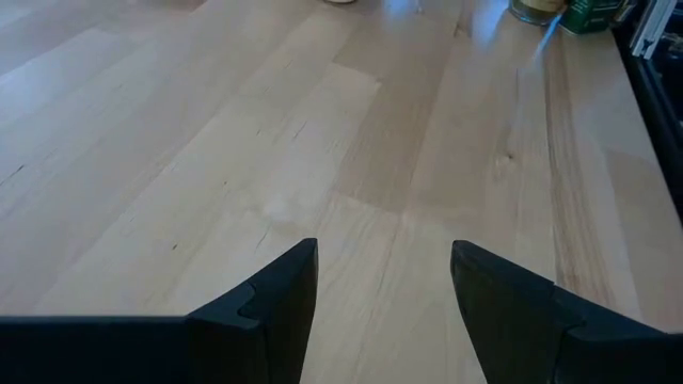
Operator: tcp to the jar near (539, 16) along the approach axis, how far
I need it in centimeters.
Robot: 35.0 centimeters
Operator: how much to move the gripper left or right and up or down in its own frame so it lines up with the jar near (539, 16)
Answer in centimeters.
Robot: right by 21.5 centimeters, then up by 11.6 centimeters
